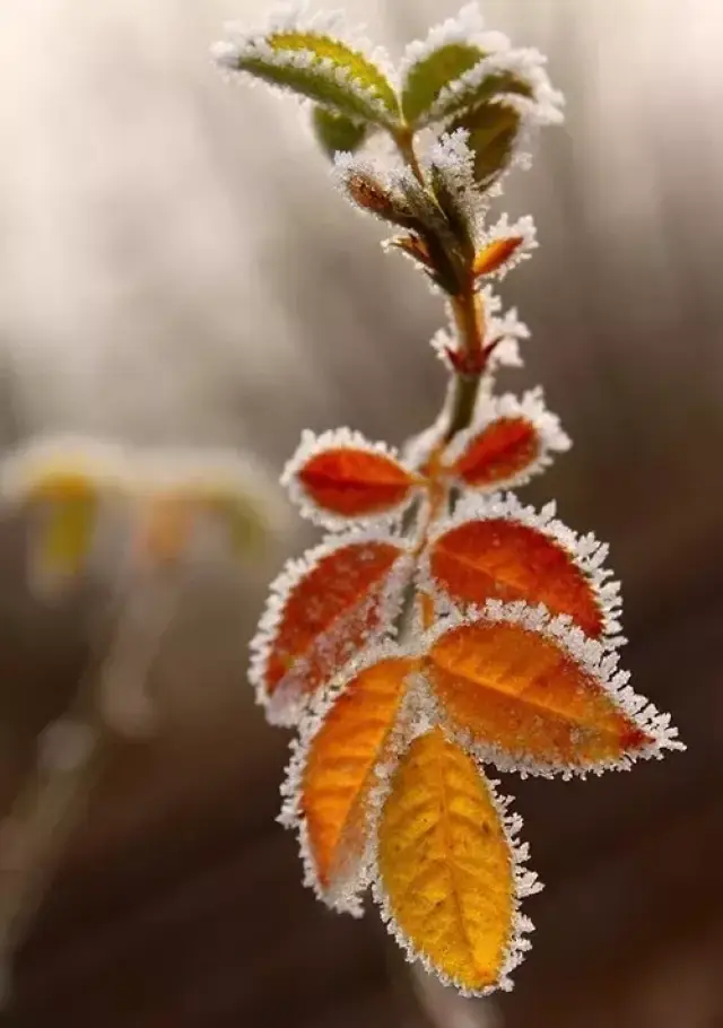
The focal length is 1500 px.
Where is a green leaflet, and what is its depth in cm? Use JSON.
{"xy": [323, 75], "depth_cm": 13.7}
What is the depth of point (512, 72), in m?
0.14
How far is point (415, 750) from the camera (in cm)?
13.1
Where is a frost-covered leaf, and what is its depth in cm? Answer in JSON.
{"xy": [451, 869], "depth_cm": 12.6}
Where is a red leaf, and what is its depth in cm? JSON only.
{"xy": [540, 695], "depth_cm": 12.8}
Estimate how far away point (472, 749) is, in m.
0.13
